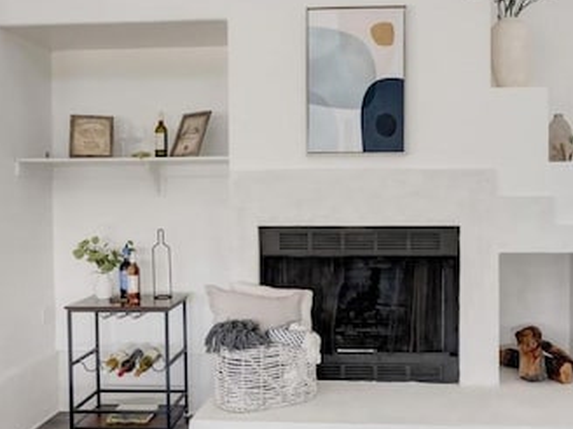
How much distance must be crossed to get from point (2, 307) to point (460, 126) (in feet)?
8.80

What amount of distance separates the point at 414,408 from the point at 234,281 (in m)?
1.11

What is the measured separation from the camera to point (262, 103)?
322 cm

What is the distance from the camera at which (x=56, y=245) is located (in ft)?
13.1

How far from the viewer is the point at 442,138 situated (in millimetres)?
3105

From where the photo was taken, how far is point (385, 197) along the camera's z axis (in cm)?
312

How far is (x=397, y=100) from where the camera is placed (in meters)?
3.10

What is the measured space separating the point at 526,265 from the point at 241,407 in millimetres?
1813

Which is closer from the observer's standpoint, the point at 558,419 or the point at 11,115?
the point at 558,419

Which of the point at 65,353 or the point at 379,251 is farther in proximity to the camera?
the point at 65,353

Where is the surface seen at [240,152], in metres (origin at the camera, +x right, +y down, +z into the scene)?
(-0.24, -0.33, 3.25)

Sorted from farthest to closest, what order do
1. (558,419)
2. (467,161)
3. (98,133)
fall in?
(98,133), (467,161), (558,419)

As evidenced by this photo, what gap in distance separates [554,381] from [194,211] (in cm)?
229

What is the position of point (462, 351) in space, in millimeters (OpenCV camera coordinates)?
(910, 707, 3095)

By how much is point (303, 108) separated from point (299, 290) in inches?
37.1

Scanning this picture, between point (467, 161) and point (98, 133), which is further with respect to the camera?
point (98, 133)

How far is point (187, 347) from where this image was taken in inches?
153

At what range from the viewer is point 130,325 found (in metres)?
3.96

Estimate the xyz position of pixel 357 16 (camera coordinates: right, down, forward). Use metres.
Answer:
(0.37, -1.02, 3.11)

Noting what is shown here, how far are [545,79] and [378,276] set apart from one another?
1.49 metres

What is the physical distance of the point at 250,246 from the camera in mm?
3235

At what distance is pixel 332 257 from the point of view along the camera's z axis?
10.7 feet

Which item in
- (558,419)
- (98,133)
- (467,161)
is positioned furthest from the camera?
(98,133)
